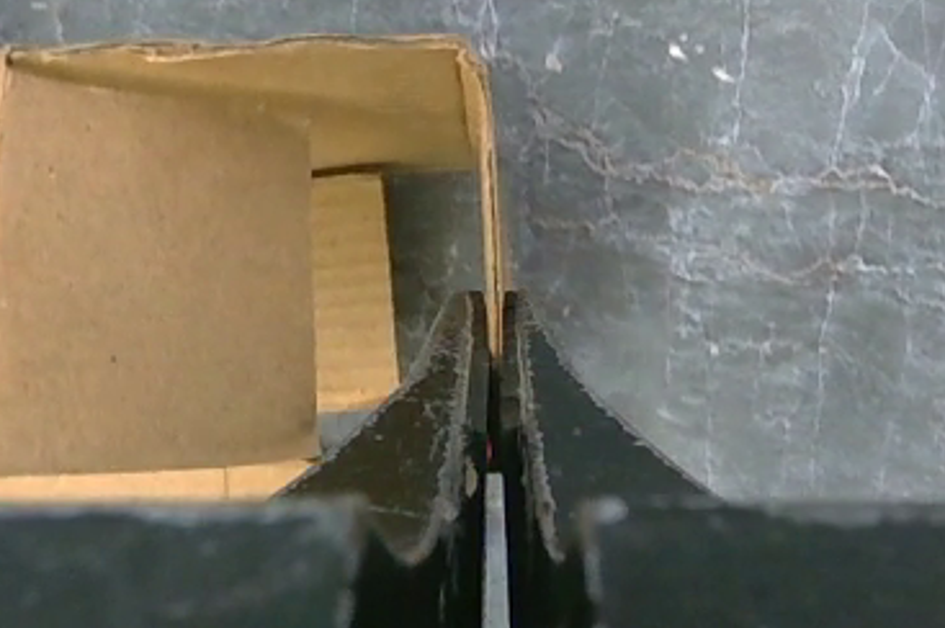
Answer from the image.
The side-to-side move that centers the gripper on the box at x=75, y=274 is 2.0 inches left.
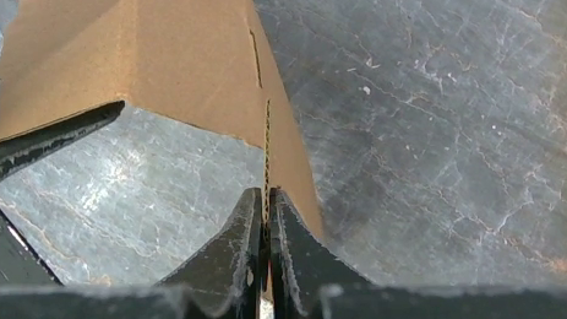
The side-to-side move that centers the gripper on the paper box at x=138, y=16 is 1.6 inches left.
